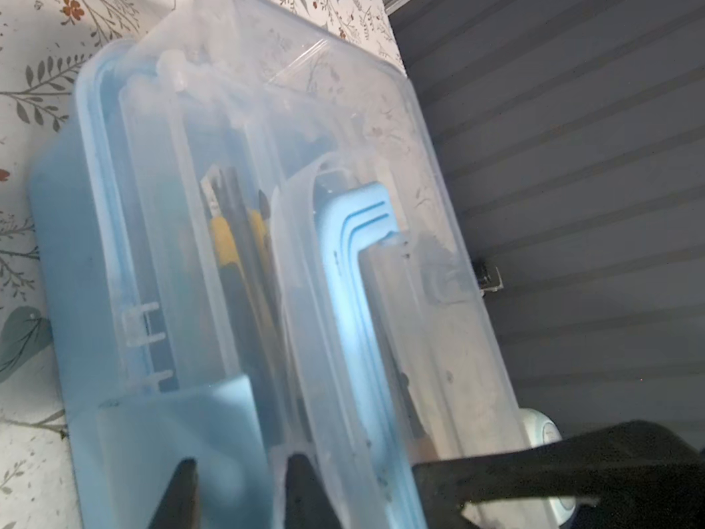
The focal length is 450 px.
(1) Camera-to-spot at <324, 459> range? Roughly is fine.
Solution: 4 in
(2) Find the distance between the spot at <443, 87> and the camera. Roughly is fine.
Solution: 28 in
(3) how far between the spot at <555, 295> and the spot at <398, 20>
Roughly is fine.
Solution: 17 in
(4) What's the depth to the spot at <671, 229>? Roughly is fine.
Solution: 24 in
(5) The spot at <536, 301> is how far from the camera? Roughly is fine.
Solution: 27 in
(6) What's the range from the camera to the spot at <694, 518>? Roughly is fine.
Solution: 6 in
